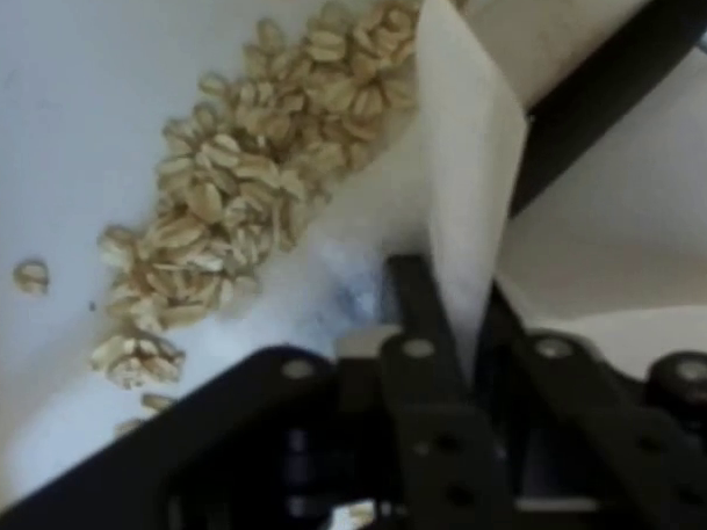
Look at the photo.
[request] Find the depth of the point at (410, 450). Report lengths in metres.
[reply] 0.098 meters
[request] From the camera's point of view, is the point at (618, 445) or the point at (29, 59) farther away?
[reply] the point at (29, 59)
[request] the depth at the point at (444, 349) (metres)?
[reply] 0.131 meters
[request] Check whether the point at (672, 223) lies at a greater depth than the point at (49, 524).
[reply] yep
